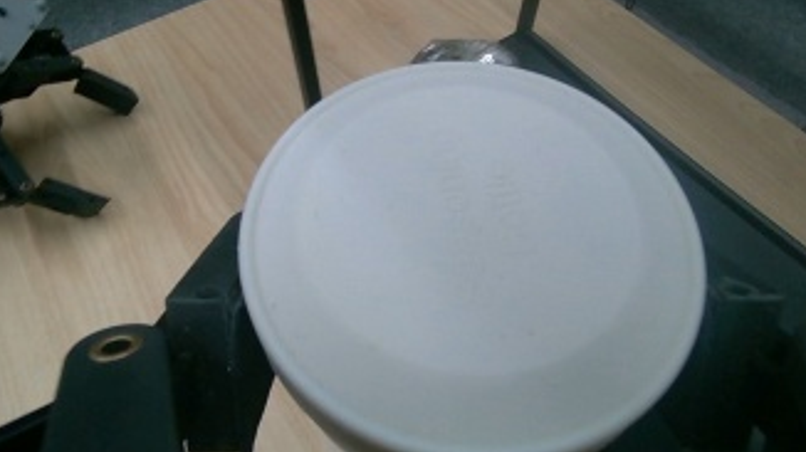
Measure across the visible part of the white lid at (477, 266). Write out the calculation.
Physical span ≈ 6.1 cm
Endpoints: (241, 266), (703, 266)
Span in pixels = 703 - 241 = 462 px
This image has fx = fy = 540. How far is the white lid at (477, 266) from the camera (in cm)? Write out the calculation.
Depth = focal length · physical span / span in pixels = 540 · 6.1 / 462 = 7.1 cm
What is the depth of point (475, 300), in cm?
6.9
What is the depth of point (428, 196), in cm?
7.7
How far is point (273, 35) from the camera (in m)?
0.465
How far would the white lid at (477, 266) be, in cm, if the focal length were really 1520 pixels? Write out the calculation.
Depth = focal length · physical span / span in pixels = 1520 · 6.1 / 462 = 20.1 cm
